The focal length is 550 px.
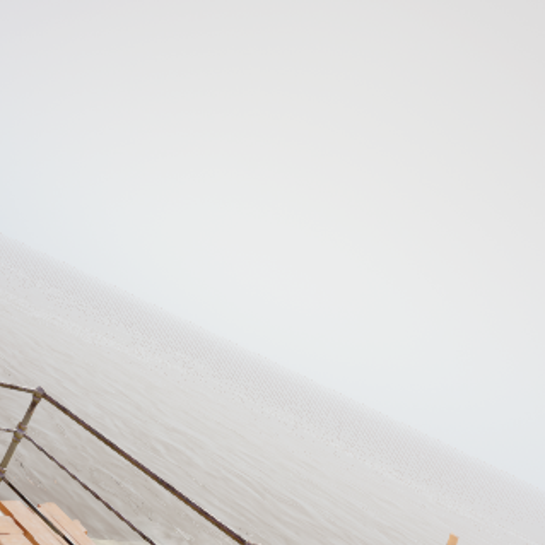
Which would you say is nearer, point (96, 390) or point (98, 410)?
point (98, 410)

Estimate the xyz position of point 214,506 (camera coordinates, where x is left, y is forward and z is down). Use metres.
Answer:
(3.82, 34.44, 13.45)

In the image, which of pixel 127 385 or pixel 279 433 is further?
pixel 279 433

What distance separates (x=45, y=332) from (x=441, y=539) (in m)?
49.1

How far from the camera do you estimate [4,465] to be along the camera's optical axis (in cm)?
452

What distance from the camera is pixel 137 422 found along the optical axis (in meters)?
45.1

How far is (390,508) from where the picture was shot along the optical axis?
67.0 metres

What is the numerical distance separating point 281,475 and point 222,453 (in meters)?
6.59

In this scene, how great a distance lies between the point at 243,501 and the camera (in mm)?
38822

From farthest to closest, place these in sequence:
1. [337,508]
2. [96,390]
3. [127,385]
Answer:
[127,385] > [337,508] > [96,390]

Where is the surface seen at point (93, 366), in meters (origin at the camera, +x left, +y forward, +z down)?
(20.28, 60.38, 10.18)

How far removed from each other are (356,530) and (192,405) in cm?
2644

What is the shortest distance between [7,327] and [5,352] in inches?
542

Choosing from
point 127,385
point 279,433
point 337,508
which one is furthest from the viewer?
point 279,433

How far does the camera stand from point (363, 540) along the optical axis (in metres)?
45.5

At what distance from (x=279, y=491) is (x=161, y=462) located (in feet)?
43.0

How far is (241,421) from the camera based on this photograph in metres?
76.6

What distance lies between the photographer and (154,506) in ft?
95.8

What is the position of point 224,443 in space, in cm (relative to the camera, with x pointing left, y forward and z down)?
(517, 5531, 1590)

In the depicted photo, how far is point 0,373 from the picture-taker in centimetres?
3822

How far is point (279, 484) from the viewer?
49.8 m

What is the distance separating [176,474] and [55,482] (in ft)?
40.9

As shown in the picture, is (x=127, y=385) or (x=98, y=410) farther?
(x=127, y=385)
